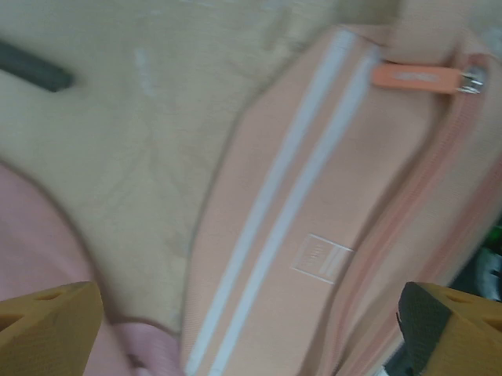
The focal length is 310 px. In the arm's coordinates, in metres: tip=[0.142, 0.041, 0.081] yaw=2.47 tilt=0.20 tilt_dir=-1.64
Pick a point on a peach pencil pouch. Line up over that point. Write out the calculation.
Peach pencil pouch: at (314, 219)
Spot straight below the gripper: (267, 210)
Offset right in the image ≈ 0.024 m
Offset up in the image ≈ -0.005 m
Image right, in the arm's axes = (cos(yaw), sin(yaw)) = (cos(2.47), sin(2.47)) = (-0.783, 0.622)
Image up, in the arm's axes = (-sin(yaw), cos(yaw)) = (-0.622, -0.783)
Move = offset right × image right + offset up × image up = 0.024 × (-0.783, 0.622) + (-0.005) × (-0.622, -0.783) = (-0.016, 0.019) m
Goal = tip + move = (0.142, 0.041) + (-0.016, 0.019) = (0.126, 0.060) m
Length of the move = √((-0.016)² + 0.019²) = 0.025 m
Lined up before moving (within 0.02 m)? 0.025 ≥ 0.02, so no
